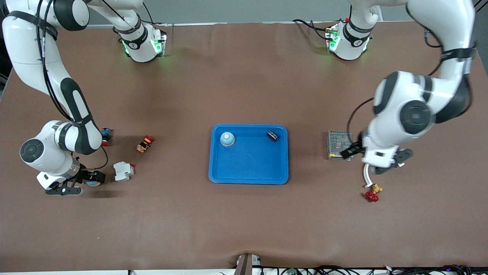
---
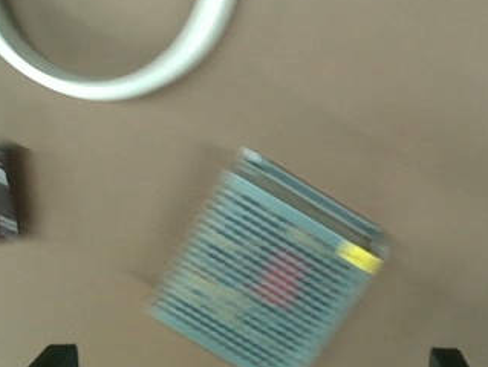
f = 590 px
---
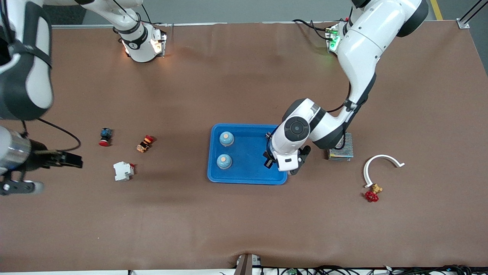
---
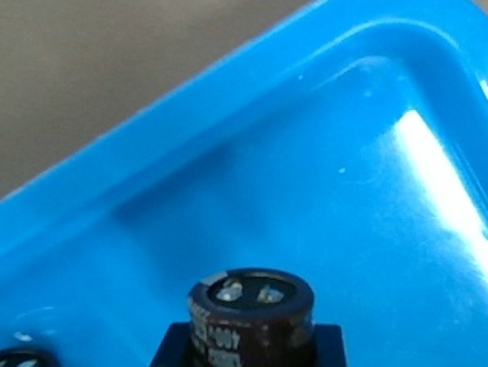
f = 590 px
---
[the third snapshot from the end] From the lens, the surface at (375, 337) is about 15.6 inches away.
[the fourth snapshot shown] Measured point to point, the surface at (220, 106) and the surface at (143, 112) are 0.9 inches apart.
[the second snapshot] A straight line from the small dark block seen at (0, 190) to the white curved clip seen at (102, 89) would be 3.9 inches long.
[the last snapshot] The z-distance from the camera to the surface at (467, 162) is 7.7 inches.
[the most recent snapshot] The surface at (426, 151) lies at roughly 7.8 inches from the camera.
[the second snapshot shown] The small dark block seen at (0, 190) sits 15.5 inches from the camera.
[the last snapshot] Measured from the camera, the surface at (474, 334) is 8.6 inches away.
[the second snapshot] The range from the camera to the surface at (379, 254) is 13.6 inches.
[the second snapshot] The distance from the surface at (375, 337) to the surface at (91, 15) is 10.9 inches.
